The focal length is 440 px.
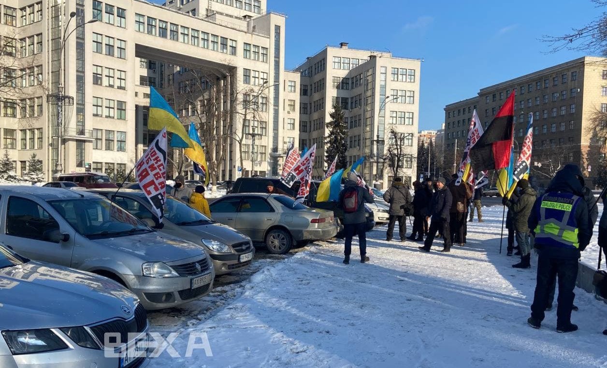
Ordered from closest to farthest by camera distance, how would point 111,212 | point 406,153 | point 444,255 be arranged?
point 111,212 < point 444,255 < point 406,153

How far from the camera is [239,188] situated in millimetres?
15391

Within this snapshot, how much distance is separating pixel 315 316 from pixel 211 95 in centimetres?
5226

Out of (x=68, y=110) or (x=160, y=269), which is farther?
(x=68, y=110)

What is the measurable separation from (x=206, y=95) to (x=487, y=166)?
63062mm

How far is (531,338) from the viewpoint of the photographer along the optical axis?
505 cm

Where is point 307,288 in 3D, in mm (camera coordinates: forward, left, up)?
(7230, -68, -1727)

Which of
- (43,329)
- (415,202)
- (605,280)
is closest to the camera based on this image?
(43,329)

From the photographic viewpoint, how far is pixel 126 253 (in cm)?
533

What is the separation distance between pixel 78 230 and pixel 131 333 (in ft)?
7.92

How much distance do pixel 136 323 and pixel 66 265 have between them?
2.12 m

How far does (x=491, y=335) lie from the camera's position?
5152 millimetres

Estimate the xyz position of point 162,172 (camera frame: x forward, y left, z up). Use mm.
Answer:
(7352, 2370, 187)

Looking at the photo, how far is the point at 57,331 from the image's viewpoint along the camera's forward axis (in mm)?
3178

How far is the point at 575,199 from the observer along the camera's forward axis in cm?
518

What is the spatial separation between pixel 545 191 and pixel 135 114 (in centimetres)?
6414

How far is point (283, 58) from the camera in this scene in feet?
219

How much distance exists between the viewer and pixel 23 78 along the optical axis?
48281mm

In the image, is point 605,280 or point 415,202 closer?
point 605,280

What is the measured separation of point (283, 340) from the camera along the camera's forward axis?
4879 millimetres

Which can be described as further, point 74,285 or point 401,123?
point 401,123

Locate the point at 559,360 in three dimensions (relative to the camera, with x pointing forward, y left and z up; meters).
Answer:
(4.43, -2.60, -1.79)

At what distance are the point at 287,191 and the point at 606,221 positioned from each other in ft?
35.7
